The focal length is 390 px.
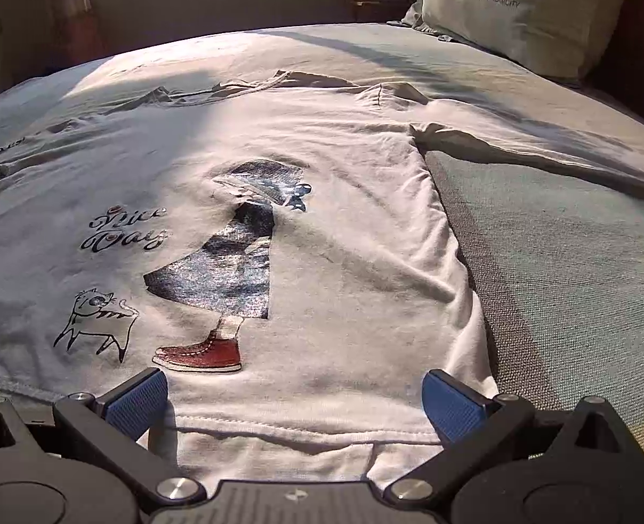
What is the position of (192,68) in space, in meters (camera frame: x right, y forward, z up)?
(-0.240, 0.664, 0.372)

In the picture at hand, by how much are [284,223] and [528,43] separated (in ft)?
2.231

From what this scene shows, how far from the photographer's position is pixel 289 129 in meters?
0.349

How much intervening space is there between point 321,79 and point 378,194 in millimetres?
292

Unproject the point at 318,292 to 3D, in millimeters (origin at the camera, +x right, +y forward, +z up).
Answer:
(-2, 188, -14)

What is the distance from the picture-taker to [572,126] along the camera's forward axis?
1.262 feet

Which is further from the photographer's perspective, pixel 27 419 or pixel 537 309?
pixel 537 309

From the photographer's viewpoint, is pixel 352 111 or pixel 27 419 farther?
pixel 352 111

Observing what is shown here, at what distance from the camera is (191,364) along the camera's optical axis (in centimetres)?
15.6

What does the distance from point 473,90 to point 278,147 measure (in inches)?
12.76

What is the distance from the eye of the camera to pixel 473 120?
1.224ft

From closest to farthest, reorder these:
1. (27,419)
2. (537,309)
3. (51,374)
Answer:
(27,419) < (51,374) < (537,309)

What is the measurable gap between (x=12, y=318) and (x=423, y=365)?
21.6cm

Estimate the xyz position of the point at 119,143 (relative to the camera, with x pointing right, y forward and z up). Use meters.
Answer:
(-0.213, 0.372, 0.129)

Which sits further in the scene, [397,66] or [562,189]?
[397,66]

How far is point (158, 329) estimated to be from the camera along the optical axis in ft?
0.559

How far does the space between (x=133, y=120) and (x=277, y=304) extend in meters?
0.385

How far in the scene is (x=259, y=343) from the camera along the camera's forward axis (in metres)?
0.164

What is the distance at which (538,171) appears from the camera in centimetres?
28.1

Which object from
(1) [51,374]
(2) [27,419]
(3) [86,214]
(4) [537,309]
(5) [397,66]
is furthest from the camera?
(5) [397,66]

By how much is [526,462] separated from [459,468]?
1.3 centimetres

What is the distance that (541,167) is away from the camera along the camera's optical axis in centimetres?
29.8

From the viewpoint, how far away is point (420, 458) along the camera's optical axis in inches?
4.68
